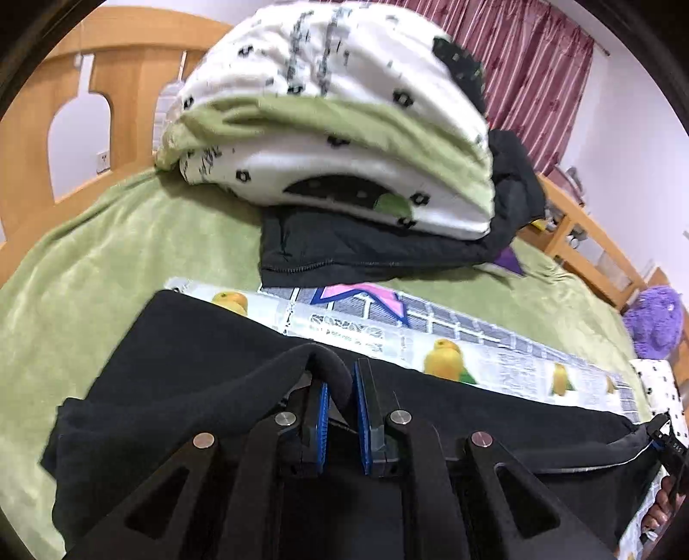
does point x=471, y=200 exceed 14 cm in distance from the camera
yes
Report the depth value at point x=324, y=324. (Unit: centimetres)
around 27.4 cm
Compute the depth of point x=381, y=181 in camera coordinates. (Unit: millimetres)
around 312 mm
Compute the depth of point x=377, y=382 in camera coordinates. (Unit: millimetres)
around 96 mm
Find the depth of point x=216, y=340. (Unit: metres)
around 0.210 m
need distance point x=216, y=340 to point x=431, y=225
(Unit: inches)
around 12.3 in
